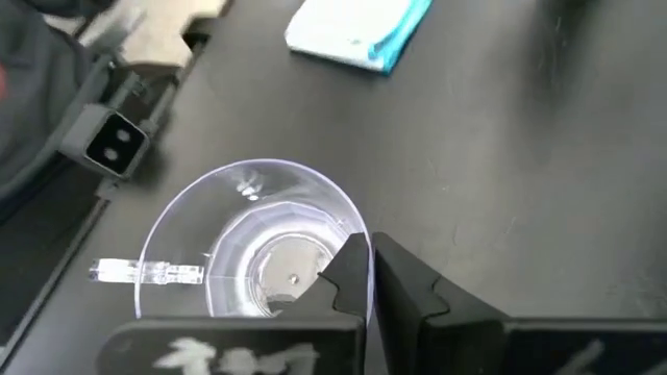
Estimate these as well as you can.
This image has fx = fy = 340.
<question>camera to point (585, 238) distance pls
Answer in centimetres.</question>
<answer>Roughly 21.1 centimetres from the viewpoint.</answer>
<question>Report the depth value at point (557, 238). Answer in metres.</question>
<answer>Its depth is about 0.213 metres.</answer>
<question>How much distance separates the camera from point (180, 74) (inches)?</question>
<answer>The camera is 12.7 inches from point (180, 74).</answer>
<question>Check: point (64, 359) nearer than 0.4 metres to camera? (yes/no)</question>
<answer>Yes</answer>
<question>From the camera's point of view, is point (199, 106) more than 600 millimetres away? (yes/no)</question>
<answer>No</answer>
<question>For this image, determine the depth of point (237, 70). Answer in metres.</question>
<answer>Roughly 0.314 metres from the viewpoint.</answer>
